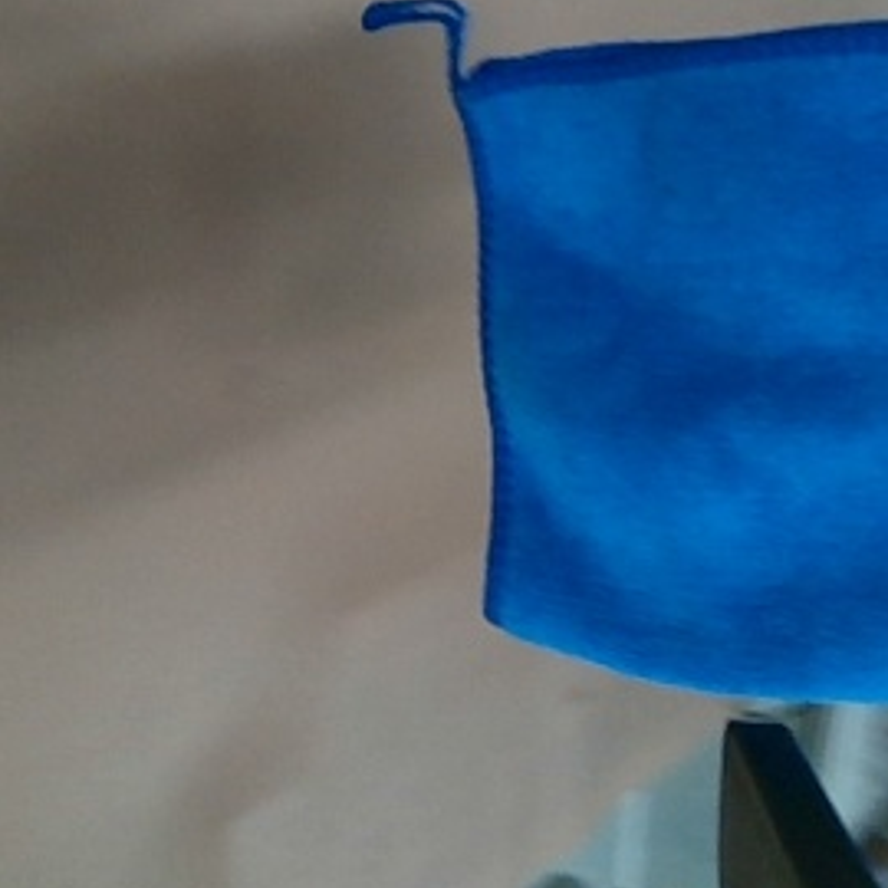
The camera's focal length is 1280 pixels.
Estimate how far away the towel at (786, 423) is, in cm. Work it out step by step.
True size ≈ 15.5 cm
Edge pixels: (786, 34), (786, 695)
Size in the image = 695 - 34 = 661 px
Depth = focal length × true size / size in the image = 1280 × 15.5 / 661 = 30.0 cm
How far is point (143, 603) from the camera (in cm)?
64.5
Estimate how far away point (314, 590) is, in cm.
72.8
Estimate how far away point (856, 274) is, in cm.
29.0
